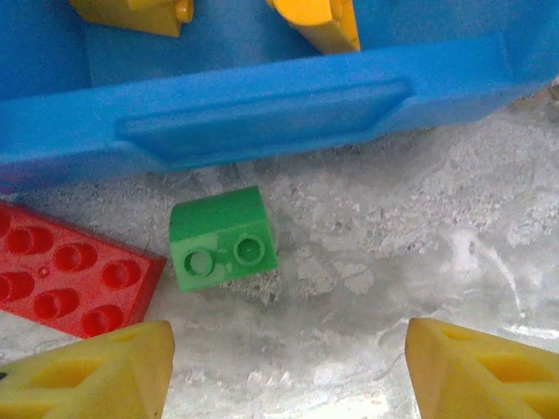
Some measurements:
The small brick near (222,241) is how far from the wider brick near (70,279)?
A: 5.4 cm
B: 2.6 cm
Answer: A
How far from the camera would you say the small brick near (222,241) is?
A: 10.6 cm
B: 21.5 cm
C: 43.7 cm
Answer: A
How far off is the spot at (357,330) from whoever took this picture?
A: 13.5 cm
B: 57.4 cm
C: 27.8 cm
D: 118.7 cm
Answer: A
